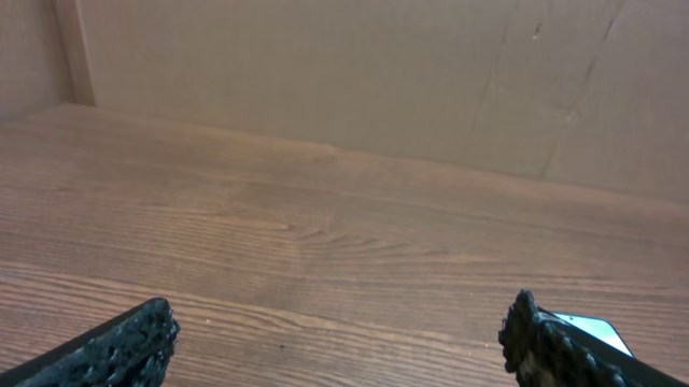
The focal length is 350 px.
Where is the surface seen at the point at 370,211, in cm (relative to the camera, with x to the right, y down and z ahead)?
(3.3, 2.2, 45.7)

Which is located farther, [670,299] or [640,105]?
[640,105]

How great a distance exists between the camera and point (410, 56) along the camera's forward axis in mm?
550

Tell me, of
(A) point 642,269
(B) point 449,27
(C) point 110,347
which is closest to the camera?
(C) point 110,347

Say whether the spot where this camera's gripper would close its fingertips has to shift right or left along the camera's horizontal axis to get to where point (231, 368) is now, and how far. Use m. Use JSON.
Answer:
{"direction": "left", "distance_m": 0.081}

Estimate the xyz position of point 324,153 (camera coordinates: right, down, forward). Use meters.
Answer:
(-0.035, -0.069, 0.594)

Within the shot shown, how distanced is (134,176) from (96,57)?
12.37 inches

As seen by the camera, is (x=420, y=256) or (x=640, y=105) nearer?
(x=420, y=256)

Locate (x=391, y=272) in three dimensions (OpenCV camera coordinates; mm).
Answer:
(47, 81, 362)

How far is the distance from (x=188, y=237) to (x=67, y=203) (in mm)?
154

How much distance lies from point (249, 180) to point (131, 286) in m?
0.216

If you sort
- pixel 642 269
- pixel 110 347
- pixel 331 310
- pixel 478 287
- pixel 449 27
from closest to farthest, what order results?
pixel 110 347, pixel 331 310, pixel 478 287, pixel 642 269, pixel 449 27

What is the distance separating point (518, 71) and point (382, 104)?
8.55 inches

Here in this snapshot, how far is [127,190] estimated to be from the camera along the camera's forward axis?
0.426m

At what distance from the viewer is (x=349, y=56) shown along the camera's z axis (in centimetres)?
56.0

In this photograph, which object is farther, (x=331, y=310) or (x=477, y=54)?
(x=477, y=54)

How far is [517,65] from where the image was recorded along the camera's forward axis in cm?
54.0

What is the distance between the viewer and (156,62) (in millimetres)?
599

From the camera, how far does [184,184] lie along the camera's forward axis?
17.89 inches

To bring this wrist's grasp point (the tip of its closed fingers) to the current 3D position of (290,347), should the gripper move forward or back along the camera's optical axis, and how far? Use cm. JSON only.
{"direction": "forward", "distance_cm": 17.7}

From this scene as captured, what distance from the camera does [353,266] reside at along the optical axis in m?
0.362

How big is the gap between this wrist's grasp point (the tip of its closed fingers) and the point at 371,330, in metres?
0.219

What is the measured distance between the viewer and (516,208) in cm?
51.3

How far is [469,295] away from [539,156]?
1.234 feet

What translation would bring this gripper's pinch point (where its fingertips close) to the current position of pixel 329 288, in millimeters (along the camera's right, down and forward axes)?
(-14, 56, 236)

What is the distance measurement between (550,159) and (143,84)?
0.734 metres

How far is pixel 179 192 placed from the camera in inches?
17.15
